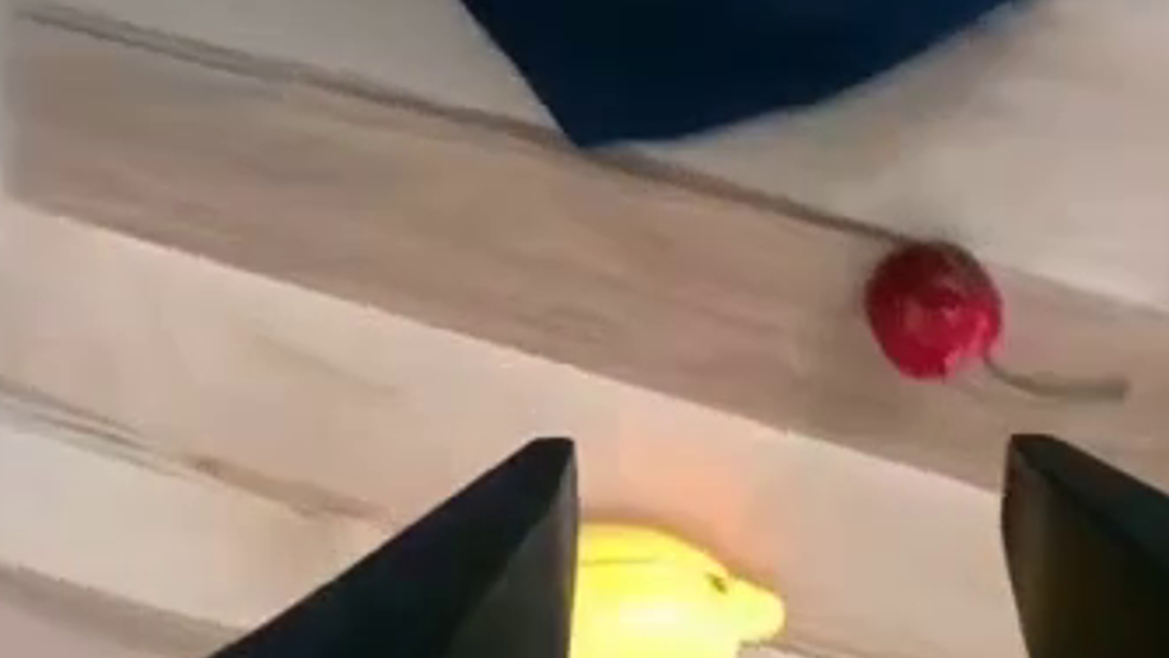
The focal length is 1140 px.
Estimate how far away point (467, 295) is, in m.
0.206
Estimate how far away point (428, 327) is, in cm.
20.9
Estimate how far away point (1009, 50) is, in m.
0.180
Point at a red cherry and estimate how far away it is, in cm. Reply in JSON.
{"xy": [936, 313], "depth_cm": 18.6}
